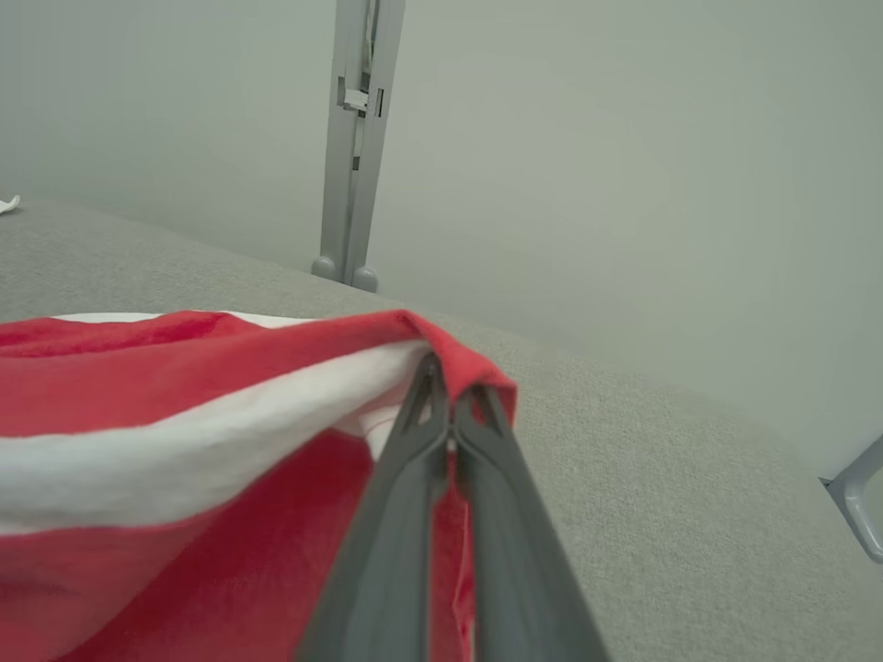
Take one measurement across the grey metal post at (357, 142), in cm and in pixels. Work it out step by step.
Real span: about 8.1 cm
Edges: (327, 139), (383, 145)
Apparent span = sqrt((383 - 327)^2 + (145 - 139)^2) = 56 px
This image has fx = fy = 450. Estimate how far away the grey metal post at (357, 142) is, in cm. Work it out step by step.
Depth = focal length * real span / apparent span = 450 * 8.1 / 56 = 65.1 cm
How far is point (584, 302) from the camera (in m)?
0.70
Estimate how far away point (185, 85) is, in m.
0.63
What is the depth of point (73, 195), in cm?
75.1
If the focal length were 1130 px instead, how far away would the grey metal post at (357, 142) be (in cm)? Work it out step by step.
Depth = focal length * real span / apparent span = 1130 * 8.1 / 56 = 163.4 cm
